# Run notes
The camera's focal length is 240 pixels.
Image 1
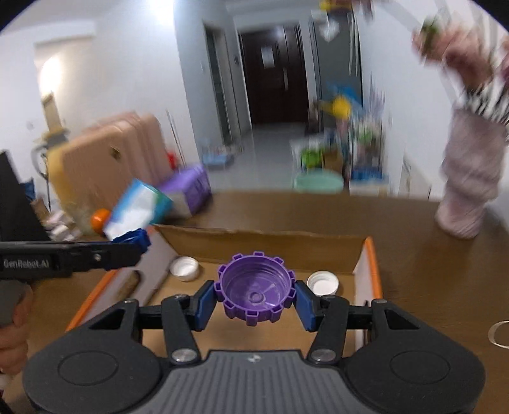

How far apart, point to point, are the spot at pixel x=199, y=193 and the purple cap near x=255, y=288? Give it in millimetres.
445 mm
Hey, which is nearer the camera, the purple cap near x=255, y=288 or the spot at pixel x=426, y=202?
The purple cap near x=255, y=288
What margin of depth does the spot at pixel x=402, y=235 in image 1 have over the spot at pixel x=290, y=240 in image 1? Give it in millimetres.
60 mm
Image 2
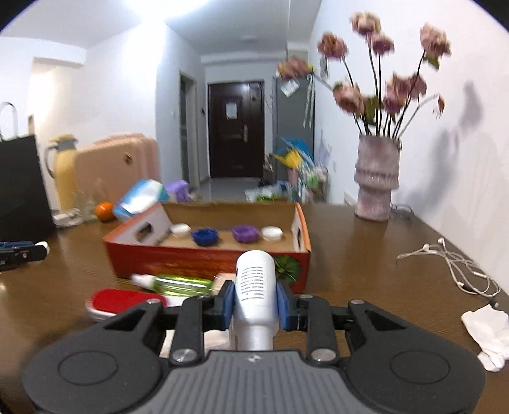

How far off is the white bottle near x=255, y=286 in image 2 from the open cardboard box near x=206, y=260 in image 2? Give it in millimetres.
211 mm
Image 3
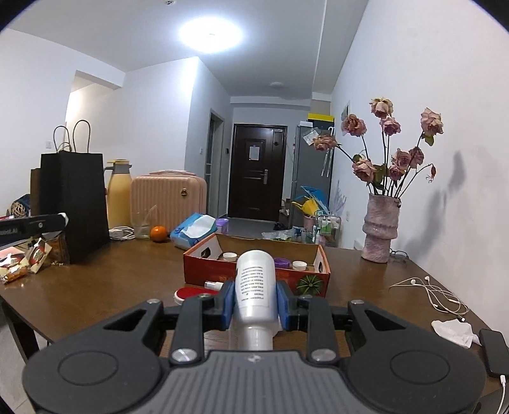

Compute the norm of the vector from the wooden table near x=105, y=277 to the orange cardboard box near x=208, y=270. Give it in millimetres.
277 mm
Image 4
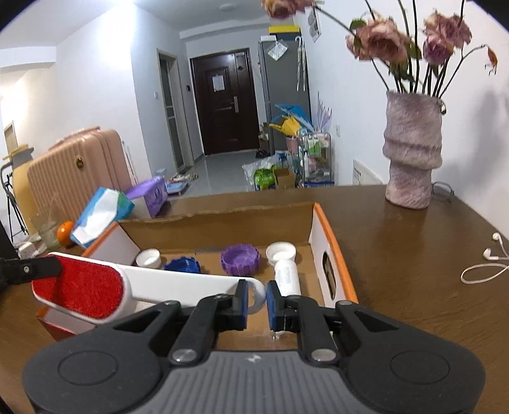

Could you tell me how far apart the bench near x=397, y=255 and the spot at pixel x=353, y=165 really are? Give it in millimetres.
1185 mm
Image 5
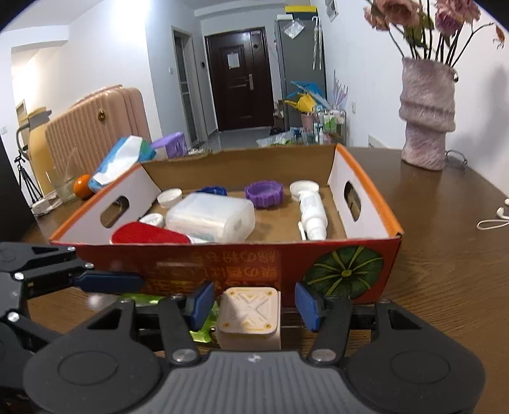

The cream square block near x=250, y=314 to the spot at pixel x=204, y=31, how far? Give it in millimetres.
5157 mm
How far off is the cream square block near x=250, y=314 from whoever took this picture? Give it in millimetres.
151 mm
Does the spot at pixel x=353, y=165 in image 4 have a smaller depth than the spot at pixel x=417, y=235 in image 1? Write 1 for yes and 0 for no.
0
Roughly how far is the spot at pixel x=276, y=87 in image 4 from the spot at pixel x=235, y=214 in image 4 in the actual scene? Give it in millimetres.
2763 mm
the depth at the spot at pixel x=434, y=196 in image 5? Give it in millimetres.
312 mm
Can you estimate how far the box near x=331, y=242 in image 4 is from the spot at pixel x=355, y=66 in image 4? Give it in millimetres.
1315 mm
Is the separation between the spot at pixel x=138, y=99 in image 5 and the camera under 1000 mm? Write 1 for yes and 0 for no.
1
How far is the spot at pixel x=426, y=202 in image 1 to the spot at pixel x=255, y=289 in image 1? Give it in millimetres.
510 mm
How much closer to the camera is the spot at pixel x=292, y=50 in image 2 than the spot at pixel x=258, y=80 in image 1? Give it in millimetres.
960 mm
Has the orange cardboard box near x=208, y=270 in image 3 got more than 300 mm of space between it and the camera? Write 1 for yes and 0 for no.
1
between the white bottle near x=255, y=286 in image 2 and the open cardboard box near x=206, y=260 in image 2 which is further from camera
The open cardboard box
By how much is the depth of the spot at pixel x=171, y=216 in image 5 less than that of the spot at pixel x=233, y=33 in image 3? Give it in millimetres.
1812 mm
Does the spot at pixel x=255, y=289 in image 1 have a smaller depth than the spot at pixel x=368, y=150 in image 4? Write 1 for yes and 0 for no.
1
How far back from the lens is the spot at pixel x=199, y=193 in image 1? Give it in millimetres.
551 mm
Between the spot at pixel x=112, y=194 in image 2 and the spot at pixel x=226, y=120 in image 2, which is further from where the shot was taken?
The spot at pixel x=226, y=120 in image 2
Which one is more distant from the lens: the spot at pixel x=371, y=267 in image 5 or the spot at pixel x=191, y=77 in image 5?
The spot at pixel x=191, y=77 in image 5
